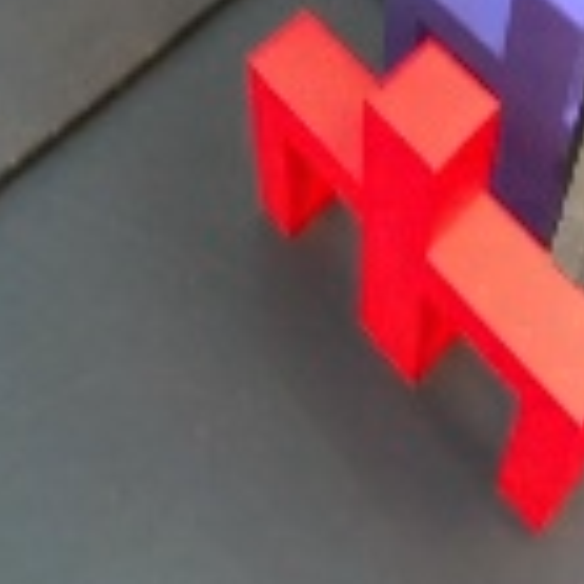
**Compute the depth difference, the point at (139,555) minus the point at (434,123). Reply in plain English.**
0.054 m behind.

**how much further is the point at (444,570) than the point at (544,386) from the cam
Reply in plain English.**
0.048 m, approximately.

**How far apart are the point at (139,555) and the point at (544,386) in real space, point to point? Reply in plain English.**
Around 0.149 m, point to point.

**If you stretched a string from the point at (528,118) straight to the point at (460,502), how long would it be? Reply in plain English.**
It's about 0.111 m.

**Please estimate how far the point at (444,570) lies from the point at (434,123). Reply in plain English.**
Looks like 0.122 m.

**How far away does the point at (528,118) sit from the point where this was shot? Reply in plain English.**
Roughly 0.306 m.

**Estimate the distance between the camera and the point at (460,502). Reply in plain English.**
I'd estimate 0.304 m.

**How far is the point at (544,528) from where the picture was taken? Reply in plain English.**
It's about 0.298 m away.

